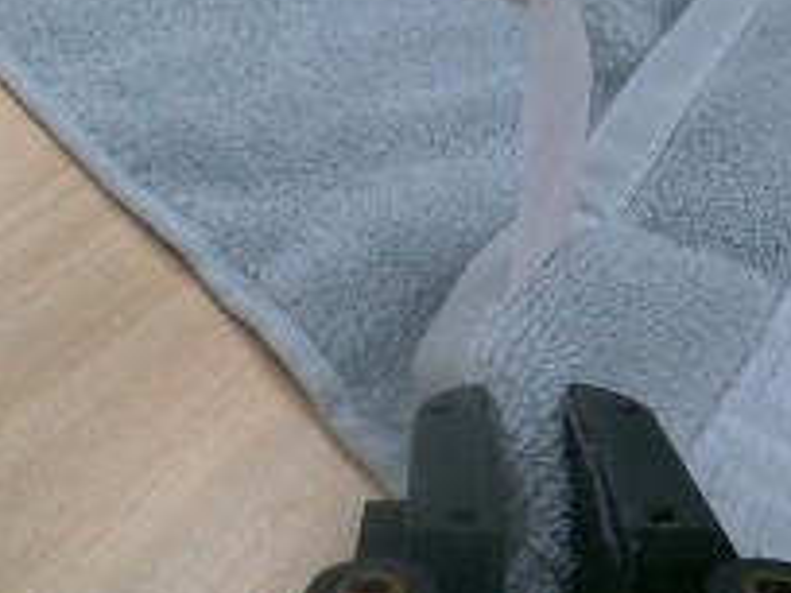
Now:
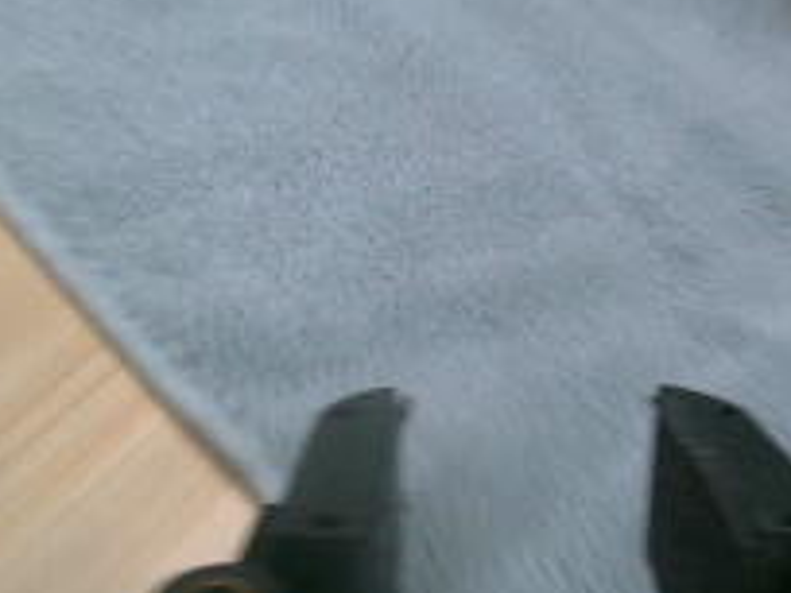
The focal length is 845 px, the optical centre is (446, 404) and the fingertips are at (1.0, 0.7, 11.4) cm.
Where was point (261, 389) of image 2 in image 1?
[210, 190]
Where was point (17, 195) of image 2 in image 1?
out of view
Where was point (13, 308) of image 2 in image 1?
out of view
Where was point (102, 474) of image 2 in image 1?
[67, 265]
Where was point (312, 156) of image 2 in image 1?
[271, 6]
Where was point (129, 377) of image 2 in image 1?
[88, 179]
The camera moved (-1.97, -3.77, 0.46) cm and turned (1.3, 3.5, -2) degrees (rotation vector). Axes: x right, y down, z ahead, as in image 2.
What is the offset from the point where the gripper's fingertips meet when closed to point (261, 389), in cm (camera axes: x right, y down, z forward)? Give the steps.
In image 1: (210, 190)
Lens distortion: small
With the camera's turn undone = (210, 190) rotated by (-1.3, -3.5, 2) degrees = (162, 197)
Shift in y = 197 - 389 = -192 px
Pixels from centre = 197 - 404 = -207 px
Depth = (focal length · move down - pixels from centre · move ahead) / shift = (845 · (-3.77) - (-207) · 0.46) / (-192) = (-3185.65 - (-95.22)) / (-192) = -3090.43 / (-192) = 16.1 cm
Right of the camera = (x - centre x) · depth / focal length = (261 - 446) · 16.1 / 845 = -3.5 cm
Down from the camera = (y - centre y) · depth / focal length = (389 - 404) · 16.1 / 845 = -0.3 cm
From the fingertips = (right, down, depth) - fingertips = (-3.5, -0.3, 16.1) - (1.0, 0.7, 11.4) = (-4.5, -1.0, 4.7) cm
Would the fingertips close on that exact spot? no
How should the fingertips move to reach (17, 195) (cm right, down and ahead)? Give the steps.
In image 1: out of view, so can't triangulate
Depth by eye ≈ 17.9 cm
Right of the camera = (x - centre x) · depth / focal length = (17 - 446) · 17.9 / 845 = -9.1 cm
Down from the camera = (y - centre y) · depth / focal length = (195 - 404) · 17.9 / 845 = -4.4 cm
From the fingertips = (right, down, depth) - fingertips = (-9.1, -4.4, 17.9) - (1.0, 0.7, 11.4) = (-10.1, -5.1, 6.5) cm
Would the fingertips close on that exact spot? no
